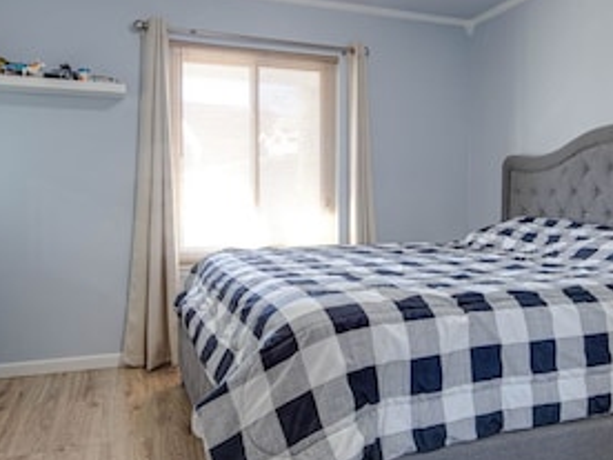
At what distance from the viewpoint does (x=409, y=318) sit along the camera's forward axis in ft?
5.56

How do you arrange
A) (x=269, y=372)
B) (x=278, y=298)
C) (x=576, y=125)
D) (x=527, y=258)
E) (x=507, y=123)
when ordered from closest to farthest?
(x=269, y=372) < (x=278, y=298) < (x=527, y=258) < (x=576, y=125) < (x=507, y=123)

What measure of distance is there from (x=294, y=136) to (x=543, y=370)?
112 inches

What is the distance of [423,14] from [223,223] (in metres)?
2.15

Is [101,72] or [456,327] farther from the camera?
[101,72]

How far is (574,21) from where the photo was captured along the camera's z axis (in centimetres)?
356

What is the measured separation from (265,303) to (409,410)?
54cm

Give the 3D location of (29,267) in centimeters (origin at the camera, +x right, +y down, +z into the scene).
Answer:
(-161, 22, 379)

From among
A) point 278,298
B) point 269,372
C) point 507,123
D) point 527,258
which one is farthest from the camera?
point 507,123

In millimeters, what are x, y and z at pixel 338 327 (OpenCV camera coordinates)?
(95, 259, 1632)

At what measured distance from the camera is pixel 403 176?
455cm

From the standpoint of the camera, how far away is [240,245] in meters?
4.22

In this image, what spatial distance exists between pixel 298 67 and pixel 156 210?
139 cm

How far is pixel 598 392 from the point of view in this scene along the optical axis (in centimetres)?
187

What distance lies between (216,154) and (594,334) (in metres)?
2.85

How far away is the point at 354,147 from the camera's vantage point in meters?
4.30

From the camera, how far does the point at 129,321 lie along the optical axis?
3.86 m

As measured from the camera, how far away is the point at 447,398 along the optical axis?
170 cm

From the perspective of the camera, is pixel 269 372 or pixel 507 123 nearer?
pixel 269 372

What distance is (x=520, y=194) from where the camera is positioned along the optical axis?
12.9ft

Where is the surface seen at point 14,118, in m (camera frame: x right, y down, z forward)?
(-1.68, -0.65, 3.74)

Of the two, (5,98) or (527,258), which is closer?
(527,258)

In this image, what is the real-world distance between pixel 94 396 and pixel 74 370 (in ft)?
1.86
